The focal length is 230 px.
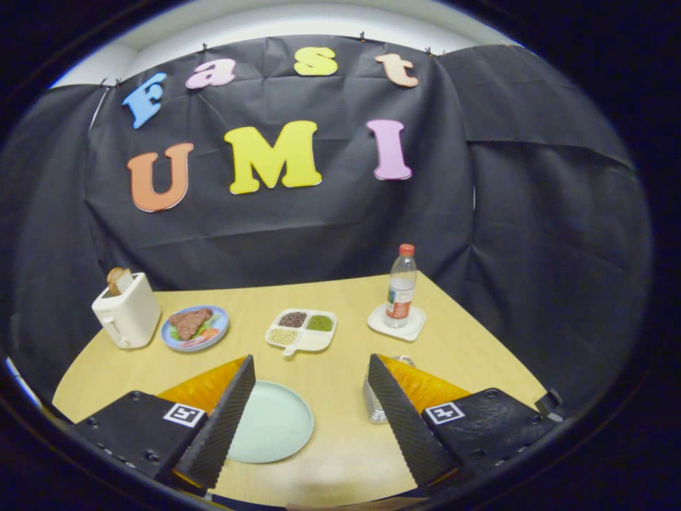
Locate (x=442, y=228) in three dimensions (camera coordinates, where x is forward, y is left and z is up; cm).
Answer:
(96.3, -46.6, 13.9)

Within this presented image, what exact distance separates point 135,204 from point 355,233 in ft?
3.139

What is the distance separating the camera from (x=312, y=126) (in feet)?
2.522

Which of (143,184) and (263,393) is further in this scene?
(143,184)

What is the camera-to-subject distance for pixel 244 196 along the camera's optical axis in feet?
2.601

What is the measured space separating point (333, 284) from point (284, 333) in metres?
0.321

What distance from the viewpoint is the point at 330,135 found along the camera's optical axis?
0.796 meters

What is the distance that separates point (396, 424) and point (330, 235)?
86.4 centimetres

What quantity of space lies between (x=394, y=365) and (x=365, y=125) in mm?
980

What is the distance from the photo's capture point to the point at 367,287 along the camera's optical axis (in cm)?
75.9

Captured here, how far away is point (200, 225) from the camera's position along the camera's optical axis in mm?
765

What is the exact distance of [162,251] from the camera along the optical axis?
727 millimetres

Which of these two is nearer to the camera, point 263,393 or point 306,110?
point 263,393

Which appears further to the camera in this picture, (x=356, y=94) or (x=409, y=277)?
(x=356, y=94)

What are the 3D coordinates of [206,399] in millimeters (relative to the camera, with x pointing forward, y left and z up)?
(70, 60, -77)

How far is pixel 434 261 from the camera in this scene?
3.313 feet

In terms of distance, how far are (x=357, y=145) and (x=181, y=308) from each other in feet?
3.094

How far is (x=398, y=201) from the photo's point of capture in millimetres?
937

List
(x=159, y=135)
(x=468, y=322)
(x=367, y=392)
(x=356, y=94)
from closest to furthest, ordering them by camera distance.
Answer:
(x=367, y=392)
(x=468, y=322)
(x=159, y=135)
(x=356, y=94)

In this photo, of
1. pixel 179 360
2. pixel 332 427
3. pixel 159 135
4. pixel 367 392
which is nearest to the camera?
pixel 332 427

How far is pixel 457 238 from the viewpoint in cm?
96.2

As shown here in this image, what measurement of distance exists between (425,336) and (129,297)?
0.726 metres

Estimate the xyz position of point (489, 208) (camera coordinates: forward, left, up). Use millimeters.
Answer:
(829, -667, 240)
